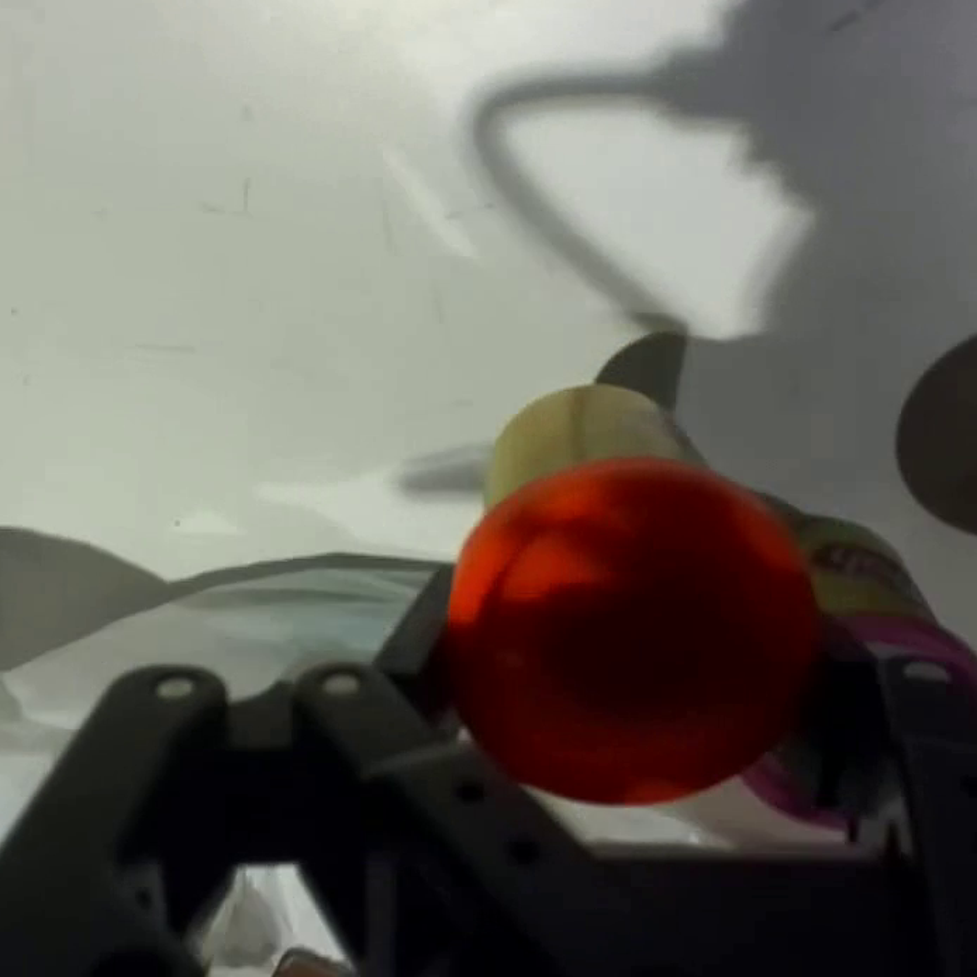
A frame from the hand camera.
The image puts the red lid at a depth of 13.8 centimetres.
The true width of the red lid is 5.0 centimetres.
